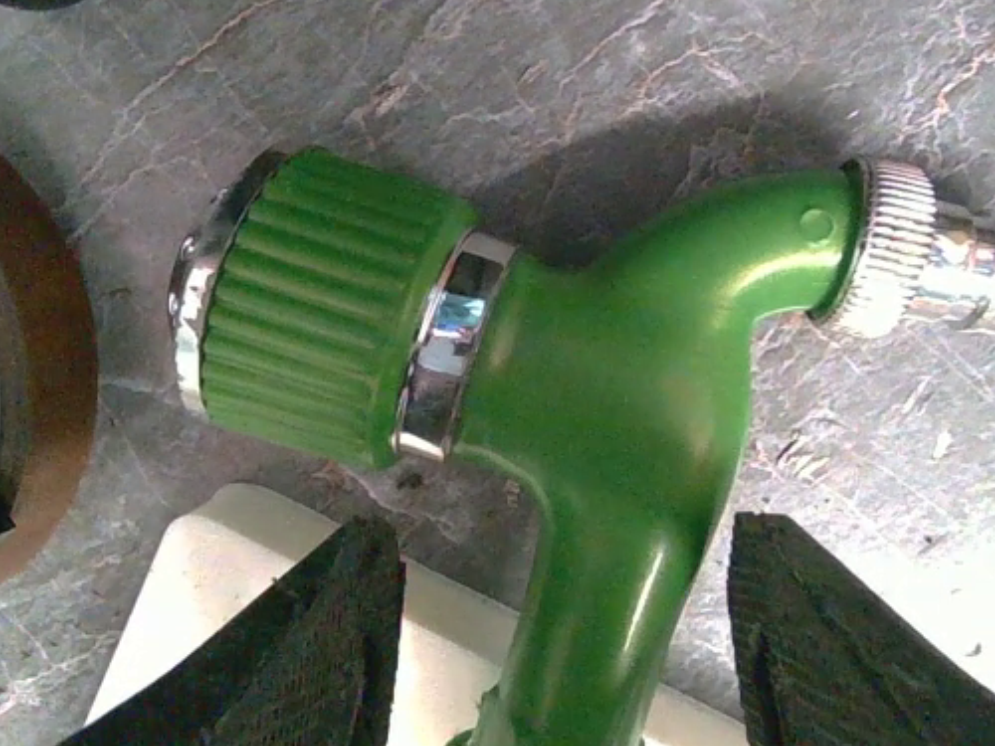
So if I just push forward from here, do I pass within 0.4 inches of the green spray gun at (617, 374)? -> nope
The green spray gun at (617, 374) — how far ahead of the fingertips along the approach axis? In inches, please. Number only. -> 0.4
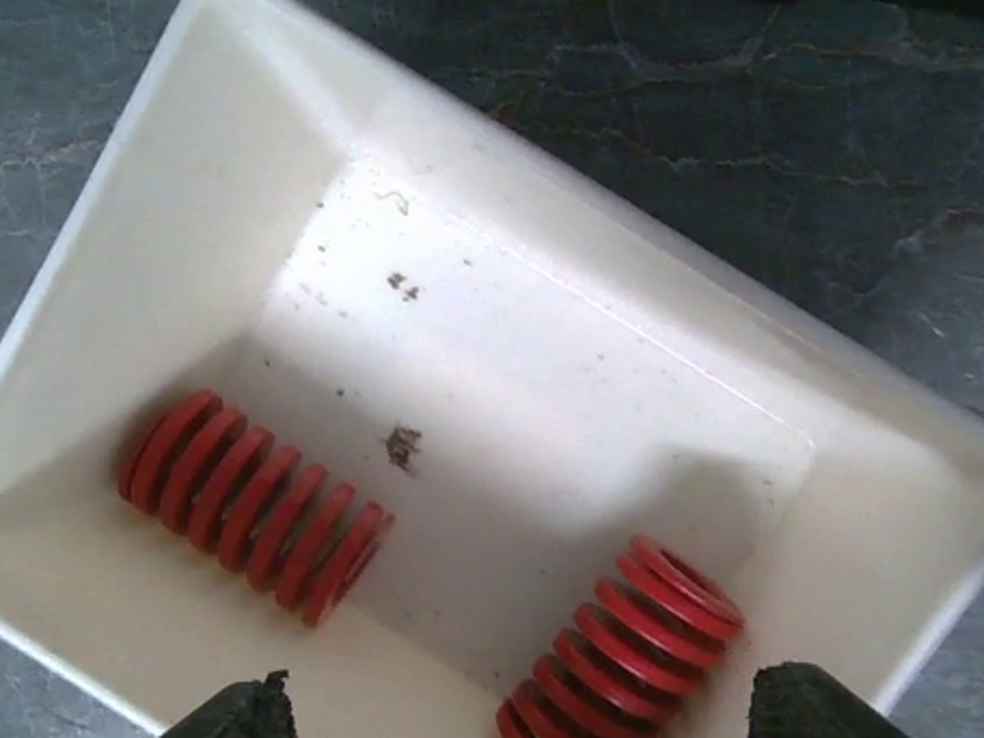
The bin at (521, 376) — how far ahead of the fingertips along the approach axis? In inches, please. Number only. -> 4.1
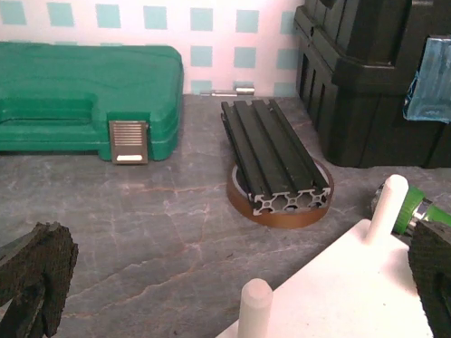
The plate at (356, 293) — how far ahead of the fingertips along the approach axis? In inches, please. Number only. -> 3.3
